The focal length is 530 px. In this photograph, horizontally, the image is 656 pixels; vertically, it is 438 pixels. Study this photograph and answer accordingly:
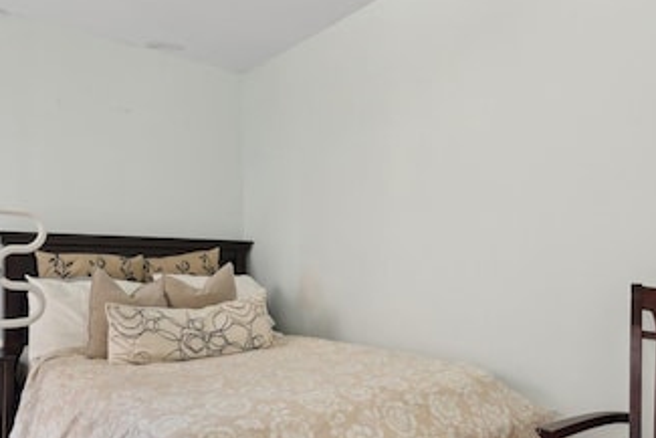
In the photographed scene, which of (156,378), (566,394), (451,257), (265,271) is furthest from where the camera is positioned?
(265,271)

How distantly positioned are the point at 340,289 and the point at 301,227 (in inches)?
19.8

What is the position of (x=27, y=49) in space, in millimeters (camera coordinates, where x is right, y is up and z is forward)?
(-1666, 921, 2838)

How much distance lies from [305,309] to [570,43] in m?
1.84

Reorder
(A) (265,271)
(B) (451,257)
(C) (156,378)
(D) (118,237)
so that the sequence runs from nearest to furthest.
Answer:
(C) (156,378) → (B) (451,257) → (D) (118,237) → (A) (265,271)

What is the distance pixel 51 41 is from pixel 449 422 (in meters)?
2.85

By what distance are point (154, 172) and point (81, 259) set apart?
2.79 feet

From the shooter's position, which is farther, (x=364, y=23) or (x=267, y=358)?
(x=364, y=23)

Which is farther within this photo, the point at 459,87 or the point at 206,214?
the point at 206,214

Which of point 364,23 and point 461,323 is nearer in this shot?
point 461,323

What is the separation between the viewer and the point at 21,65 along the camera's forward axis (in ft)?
9.20

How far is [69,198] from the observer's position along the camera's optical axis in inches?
114

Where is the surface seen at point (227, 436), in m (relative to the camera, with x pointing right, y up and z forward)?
(-0.25, -0.54, 1.21)

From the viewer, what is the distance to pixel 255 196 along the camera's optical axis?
363cm

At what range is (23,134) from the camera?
2767 mm

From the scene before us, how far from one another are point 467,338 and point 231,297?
1.12 meters

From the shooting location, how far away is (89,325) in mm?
2125

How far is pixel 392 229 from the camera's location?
9.03ft

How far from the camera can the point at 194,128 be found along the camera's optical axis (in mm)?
3533

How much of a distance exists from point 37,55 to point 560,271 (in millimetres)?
2823

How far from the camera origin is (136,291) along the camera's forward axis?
2.31 metres

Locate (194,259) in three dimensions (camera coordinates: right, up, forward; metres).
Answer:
(-0.80, -0.25, 3.02)

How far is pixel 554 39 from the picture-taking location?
2.27 meters
